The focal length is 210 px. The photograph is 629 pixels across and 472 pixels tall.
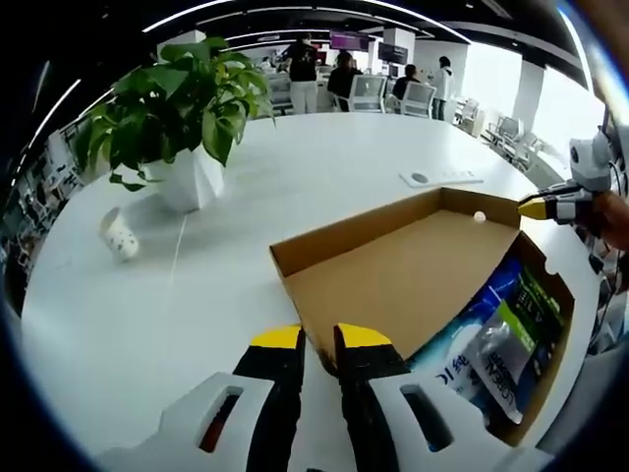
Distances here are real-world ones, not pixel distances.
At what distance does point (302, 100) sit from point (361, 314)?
9.249 feet

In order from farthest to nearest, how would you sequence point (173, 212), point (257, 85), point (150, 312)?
point (173, 212) → point (257, 85) → point (150, 312)

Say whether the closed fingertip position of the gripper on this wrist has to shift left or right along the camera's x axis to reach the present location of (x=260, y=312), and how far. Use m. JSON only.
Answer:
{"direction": "left", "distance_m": 0.068}

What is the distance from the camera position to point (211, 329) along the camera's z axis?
0.20 metres

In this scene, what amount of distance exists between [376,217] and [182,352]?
301mm

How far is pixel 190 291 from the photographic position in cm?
23.3

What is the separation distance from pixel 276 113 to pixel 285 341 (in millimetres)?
3114

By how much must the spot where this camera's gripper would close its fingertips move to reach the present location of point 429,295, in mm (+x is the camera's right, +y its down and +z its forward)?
(97, 3, 36)

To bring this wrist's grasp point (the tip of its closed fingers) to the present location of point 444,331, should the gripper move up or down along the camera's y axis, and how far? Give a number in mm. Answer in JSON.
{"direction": "down", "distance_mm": 39}

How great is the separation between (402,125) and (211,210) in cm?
77.7

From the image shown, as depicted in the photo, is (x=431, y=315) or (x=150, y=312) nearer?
(x=431, y=315)

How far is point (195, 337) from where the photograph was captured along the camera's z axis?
19.1 centimetres

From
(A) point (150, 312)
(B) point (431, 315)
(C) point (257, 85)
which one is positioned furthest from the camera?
(C) point (257, 85)

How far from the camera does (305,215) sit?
0.33 metres

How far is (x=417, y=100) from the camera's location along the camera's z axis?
2.26 m

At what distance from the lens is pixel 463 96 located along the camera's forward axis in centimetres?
322.2

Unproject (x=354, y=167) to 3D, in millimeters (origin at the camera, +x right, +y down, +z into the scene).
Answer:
(72, -150, 447)

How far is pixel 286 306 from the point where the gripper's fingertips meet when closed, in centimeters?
11.6

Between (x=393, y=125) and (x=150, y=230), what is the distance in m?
0.86

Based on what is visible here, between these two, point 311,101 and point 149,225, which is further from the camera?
point 311,101

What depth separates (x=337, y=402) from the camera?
15.3cm

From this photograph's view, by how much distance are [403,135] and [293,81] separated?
2.23m

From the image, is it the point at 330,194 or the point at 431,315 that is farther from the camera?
the point at 330,194

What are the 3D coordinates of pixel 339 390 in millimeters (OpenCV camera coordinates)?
(17, 154, 162)

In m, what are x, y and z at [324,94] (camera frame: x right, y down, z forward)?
(0.038, -1.904, 2.377)

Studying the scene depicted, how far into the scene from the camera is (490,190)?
422 mm

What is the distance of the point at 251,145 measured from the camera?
553 millimetres
